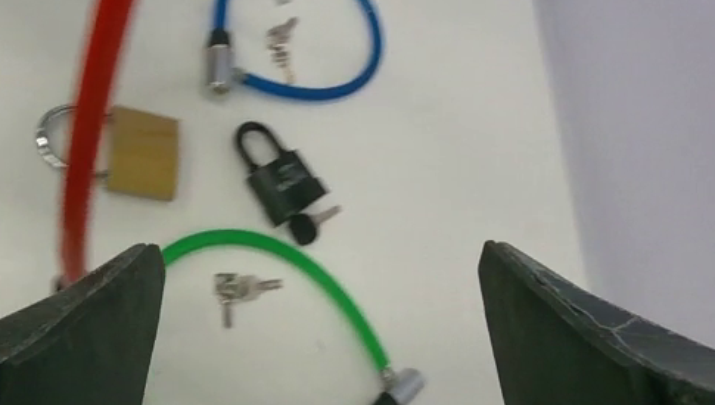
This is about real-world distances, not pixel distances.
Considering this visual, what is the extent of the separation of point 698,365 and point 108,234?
1.374 feet

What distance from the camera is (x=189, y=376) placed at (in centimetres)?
44.2

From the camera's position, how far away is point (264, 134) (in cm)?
54.1

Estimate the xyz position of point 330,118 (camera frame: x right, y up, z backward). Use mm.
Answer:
(-26, 81, -608)

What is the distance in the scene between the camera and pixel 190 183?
49.2 cm

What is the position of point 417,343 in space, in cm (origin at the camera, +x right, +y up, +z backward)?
(5.3, -12.7, -58.0)

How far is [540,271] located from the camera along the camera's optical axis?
12.2cm

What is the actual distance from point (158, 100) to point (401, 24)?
332 mm

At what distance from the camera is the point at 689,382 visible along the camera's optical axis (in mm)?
72

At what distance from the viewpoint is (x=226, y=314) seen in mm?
474

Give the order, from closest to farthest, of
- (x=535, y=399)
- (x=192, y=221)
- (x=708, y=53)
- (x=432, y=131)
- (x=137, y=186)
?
1. (x=535, y=399)
2. (x=137, y=186)
3. (x=192, y=221)
4. (x=432, y=131)
5. (x=708, y=53)

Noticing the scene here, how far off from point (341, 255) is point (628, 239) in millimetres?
411

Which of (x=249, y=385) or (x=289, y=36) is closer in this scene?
(x=249, y=385)

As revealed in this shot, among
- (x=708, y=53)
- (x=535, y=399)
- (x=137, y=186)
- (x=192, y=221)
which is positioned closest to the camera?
(x=535, y=399)

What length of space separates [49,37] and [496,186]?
1.587ft

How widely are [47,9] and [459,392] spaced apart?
1.554 feet

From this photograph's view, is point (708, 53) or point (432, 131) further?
point (708, 53)

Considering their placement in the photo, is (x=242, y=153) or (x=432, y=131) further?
(x=432, y=131)

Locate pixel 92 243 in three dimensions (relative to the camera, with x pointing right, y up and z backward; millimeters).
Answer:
(-182, -28, -429)

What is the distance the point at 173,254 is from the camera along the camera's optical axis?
0.457 metres

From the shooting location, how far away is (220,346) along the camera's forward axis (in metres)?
0.463

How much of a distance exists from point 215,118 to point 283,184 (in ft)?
0.268

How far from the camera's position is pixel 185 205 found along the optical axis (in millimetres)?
483
